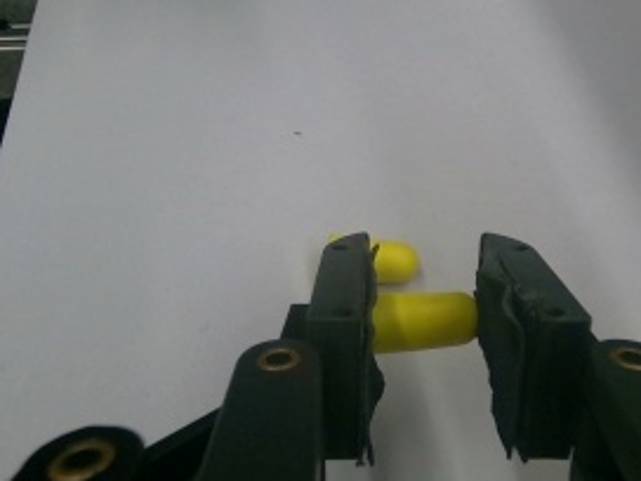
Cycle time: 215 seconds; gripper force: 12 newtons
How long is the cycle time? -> 215 seconds
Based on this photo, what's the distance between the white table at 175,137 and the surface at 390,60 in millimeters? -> approx. 81 millimeters
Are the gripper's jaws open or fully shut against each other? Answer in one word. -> Open
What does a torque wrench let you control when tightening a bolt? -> How much torque is applied
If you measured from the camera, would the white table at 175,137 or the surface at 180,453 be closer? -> the surface at 180,453
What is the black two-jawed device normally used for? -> Gripping and picking up objects
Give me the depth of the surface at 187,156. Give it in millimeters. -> approx. 163 millimeters
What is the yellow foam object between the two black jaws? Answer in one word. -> Earplug
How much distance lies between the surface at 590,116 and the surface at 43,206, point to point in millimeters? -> approx. 177 millimeters
